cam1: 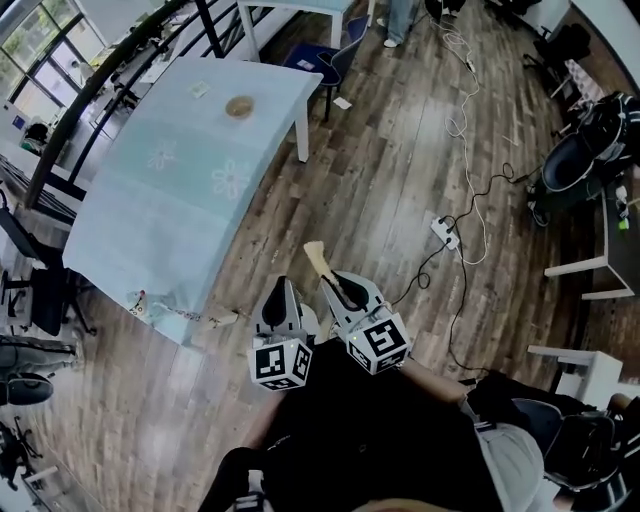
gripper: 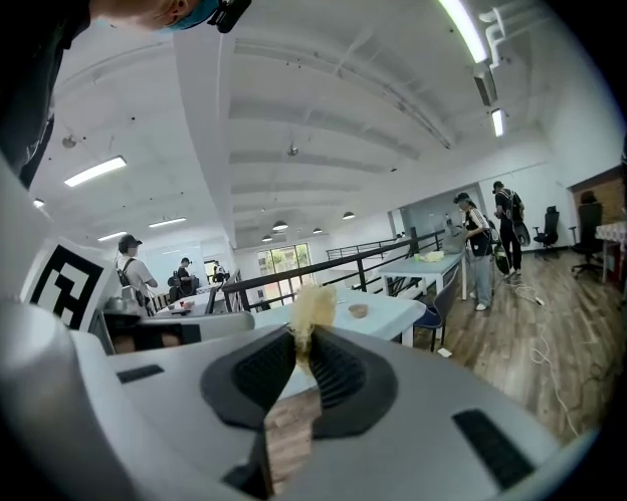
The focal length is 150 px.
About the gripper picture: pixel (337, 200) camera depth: 6.80 m.
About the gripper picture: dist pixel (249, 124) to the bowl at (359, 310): 3.32 m.
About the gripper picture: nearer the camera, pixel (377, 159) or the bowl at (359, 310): The bowl at (359, 310).
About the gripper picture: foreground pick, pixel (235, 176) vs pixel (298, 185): Pixel (235, 176).
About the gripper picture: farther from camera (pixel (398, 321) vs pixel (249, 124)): Pixel (249, 124).
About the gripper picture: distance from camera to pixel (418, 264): 1.63 m.
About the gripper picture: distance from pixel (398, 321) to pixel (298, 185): 5.14 m.
